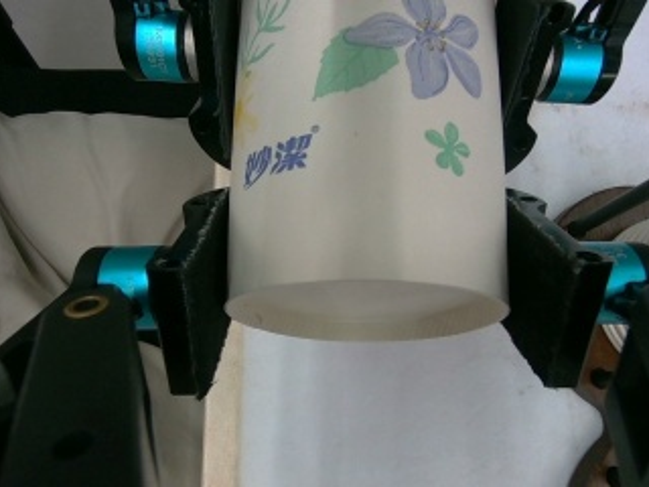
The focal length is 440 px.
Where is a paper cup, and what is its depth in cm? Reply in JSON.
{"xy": [368, 220], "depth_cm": 6.3}
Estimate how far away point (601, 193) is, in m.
0.207
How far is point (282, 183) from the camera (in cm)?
6.9
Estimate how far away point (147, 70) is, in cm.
10.2
